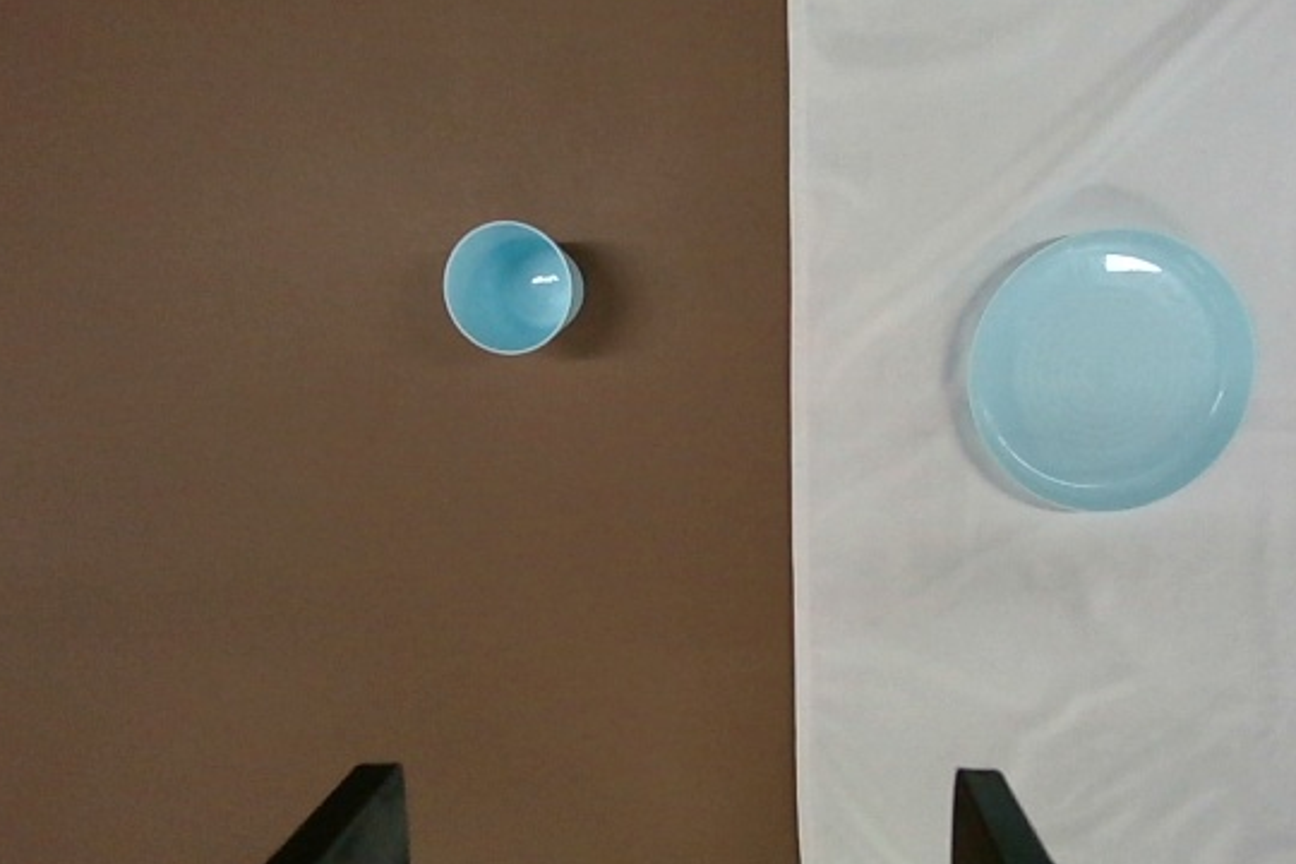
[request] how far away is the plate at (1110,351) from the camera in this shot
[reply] 60.8 cm
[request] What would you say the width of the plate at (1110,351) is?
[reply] 18.5 cm
